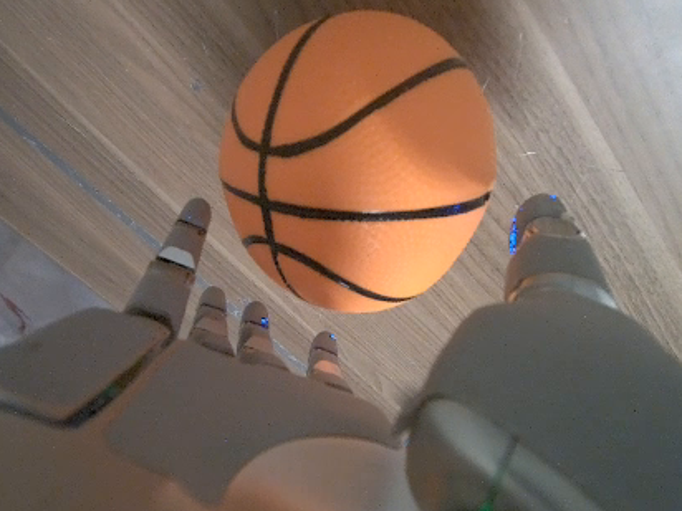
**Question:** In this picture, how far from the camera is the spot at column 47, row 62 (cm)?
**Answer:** I'd estimate 27.7 cm.

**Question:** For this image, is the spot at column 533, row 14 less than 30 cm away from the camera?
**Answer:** yes

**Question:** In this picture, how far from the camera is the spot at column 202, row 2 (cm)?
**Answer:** Roughly 20.8 cm.

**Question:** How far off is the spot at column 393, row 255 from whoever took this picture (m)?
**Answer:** 0.133 m from the camera.

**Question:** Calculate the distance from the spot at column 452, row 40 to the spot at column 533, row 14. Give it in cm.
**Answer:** Around 3.2 cm.

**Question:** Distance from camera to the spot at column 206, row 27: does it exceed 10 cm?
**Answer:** yes

